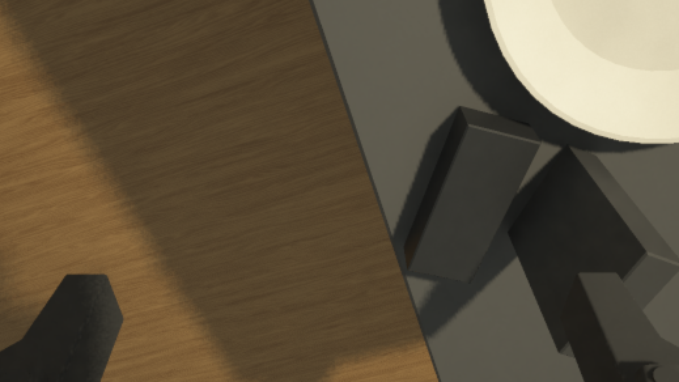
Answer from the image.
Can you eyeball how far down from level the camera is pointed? about 60°
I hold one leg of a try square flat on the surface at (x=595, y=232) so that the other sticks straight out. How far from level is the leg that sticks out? about 0°
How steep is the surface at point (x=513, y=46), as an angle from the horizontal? about 36°
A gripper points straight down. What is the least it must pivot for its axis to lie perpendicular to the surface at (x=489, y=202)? about 0°
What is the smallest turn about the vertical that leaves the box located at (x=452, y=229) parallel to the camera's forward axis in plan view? about 14°
